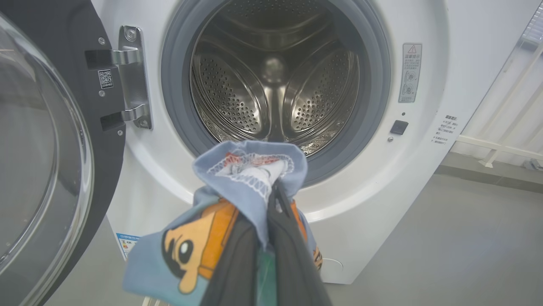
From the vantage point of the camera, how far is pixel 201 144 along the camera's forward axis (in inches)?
13.14

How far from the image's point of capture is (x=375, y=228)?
0.42 m

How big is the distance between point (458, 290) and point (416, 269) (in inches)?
4.90

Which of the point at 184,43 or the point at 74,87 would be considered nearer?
the point at 74,87

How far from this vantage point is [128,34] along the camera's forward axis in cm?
24.6

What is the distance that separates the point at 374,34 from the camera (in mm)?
254

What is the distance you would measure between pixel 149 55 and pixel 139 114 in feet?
0.26

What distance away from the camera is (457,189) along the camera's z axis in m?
1.12

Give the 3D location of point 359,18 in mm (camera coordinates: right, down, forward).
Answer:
(109, -158, 243)

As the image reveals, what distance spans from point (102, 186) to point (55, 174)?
2.96 inches

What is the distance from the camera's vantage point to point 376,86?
0.29m

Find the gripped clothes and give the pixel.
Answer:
[250,169]

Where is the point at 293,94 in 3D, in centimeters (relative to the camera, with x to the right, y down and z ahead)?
(7.2, -16.3, 61.4)

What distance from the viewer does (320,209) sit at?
1.322 feet

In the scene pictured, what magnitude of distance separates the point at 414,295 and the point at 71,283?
33.84 inches

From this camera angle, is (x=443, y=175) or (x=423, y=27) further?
(x=443, y=175)

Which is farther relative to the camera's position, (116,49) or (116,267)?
(116,267)

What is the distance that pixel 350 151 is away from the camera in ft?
1.13
